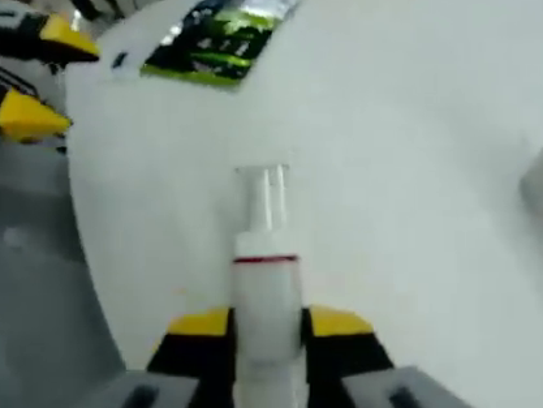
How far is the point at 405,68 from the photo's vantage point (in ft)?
0.583

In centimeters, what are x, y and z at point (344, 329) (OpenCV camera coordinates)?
(2.5, 4.4, 8.6)

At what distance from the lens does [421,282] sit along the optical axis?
0.135 meters

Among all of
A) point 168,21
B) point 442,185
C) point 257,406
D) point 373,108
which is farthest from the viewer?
point 168,21

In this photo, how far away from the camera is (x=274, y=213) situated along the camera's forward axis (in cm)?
11.3

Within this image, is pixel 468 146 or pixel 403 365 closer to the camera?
pixel 403 365

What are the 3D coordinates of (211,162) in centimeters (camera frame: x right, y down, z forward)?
(-4.0, -2.7, 17.6)

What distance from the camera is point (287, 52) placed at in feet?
0.647

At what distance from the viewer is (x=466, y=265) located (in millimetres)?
132

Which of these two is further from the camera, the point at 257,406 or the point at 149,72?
the point at 149,72

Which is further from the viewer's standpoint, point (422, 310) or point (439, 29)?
point (439, 29)

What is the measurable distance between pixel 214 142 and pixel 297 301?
121 mm

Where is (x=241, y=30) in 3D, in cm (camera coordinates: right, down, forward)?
(-2.7, -15.7, 21.1)

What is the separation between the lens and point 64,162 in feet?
0.697

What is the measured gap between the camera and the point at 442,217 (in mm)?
143

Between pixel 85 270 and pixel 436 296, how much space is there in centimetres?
25.2

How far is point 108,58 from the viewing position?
0.240 metres

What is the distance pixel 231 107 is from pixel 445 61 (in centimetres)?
18.7

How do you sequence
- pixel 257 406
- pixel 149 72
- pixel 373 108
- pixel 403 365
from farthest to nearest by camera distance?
pixel 149 72 > pixel 373 108 > pixel 403 365 > pixel 257 406

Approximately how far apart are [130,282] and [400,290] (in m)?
0.167

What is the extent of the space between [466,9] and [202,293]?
38.9 cm

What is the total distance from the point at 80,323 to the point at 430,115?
0.300m

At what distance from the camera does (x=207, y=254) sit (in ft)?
0.519
